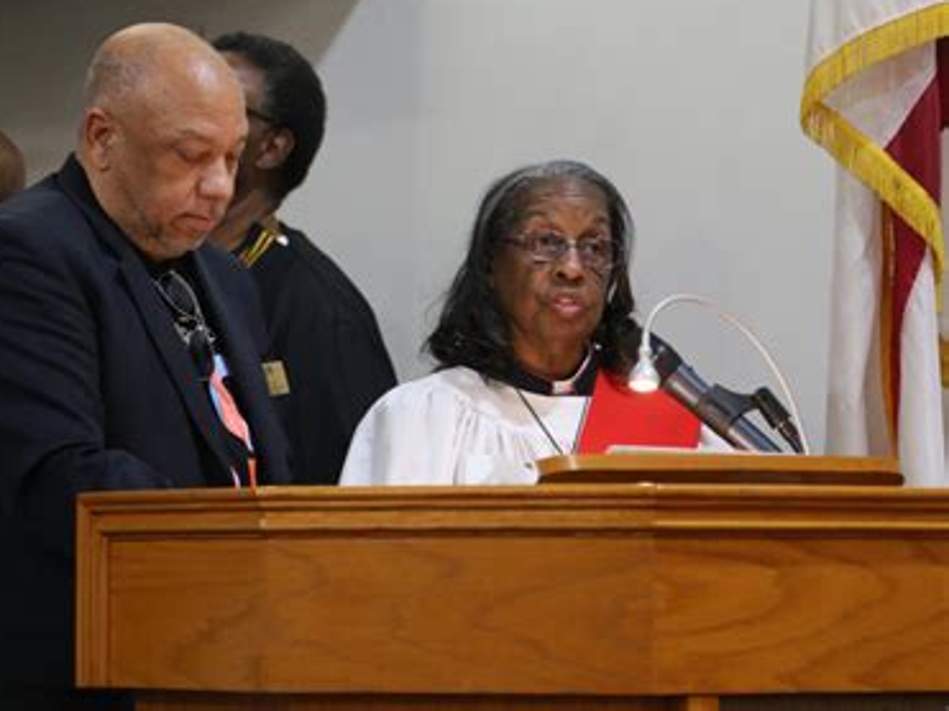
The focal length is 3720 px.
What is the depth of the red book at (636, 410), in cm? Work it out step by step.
Edges: (581, 422), (701, 422)
True size across the line of sight ~ 22.7 cm
Apparent size = 701 - 581 = 120 px
Depth = focal length * true size / apparent size = 3720 * 22.7 / 120 = 703.7 cm
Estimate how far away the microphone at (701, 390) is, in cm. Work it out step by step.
Edges: (640, 345), (810, 448)
True size across the line of sight ~ 29.7 cm
Apparent size = sqrt((810 - 640)**2 + (448 - 345)**2) = 199 px
Depth = focal length * true size / apparent size = 3720 * 29.7 / 199 = 555.2 cm
